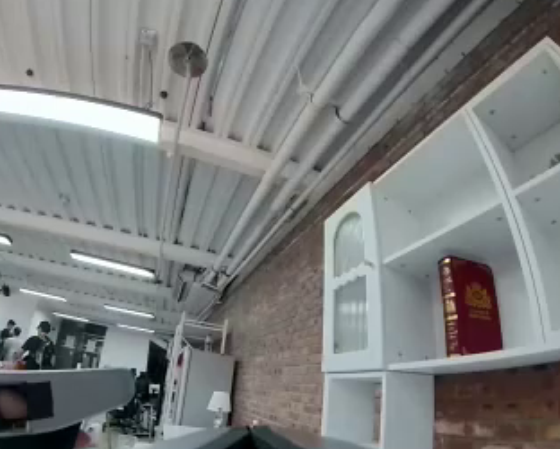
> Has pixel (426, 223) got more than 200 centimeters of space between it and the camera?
no
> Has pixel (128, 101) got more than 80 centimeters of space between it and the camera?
yes
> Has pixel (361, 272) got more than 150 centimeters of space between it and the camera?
no
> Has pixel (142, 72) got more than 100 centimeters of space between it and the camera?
yes
